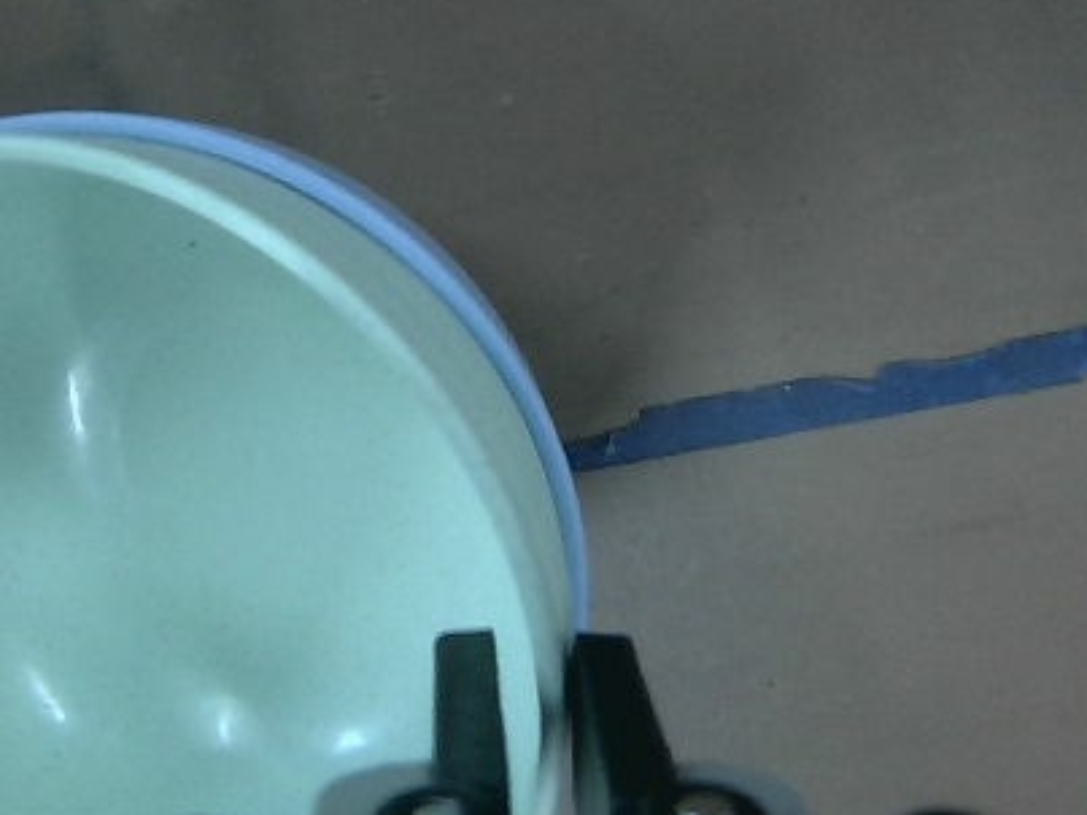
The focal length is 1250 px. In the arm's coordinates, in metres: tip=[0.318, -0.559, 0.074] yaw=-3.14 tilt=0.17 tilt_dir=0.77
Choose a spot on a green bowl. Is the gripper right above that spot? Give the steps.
Green bowl: at (82, 530)
Where the gripper would land: (544, 595)
Error right in the picture ≈ -0.084 m
Error up in the picture ≈ -0.002 m
Picture right, in the arm's axes = (cos(yaw), sin(yaw)) = (cos(-3.14), sin(-3.14)) = (-1.000, -0.002)
Picture up, in the arm's axes = (-sin(yaw), cos(yaw)) = (0.002, -1.000)
Move = error right · picture right + error up · picture up = -0.084 · (-1.000, -0.002) + (-0.002) · (0.002, -1.000) = (0.084, 0.002) m
New position = tip + move = (0.318, -0.559) + (0.084, 0.002) = (0.402, -0.557) m
Length of the move = √(0.084² + 0.002²) = 0.084 m
Lined up (within 0.02 m)? 0.084 ≥ 0.02, so no
